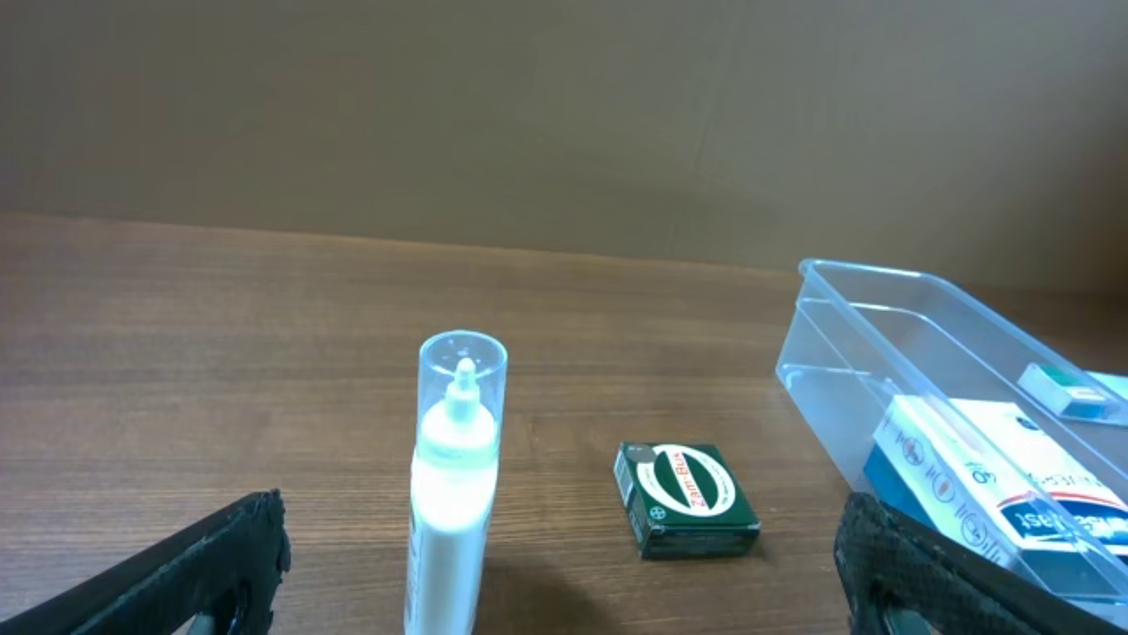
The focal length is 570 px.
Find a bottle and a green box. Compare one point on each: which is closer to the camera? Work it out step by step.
Bottle: pixel (448, 537), depth: about 18.2 cm
Green box: pixel (691, 514), depth: about 30.1 cm
Depths: 18.2 < 30.1
Answer: bottle
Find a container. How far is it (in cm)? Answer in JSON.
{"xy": [970, 355], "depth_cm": 42.9}
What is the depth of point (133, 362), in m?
0.370
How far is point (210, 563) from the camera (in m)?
0.076
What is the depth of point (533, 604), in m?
0.270
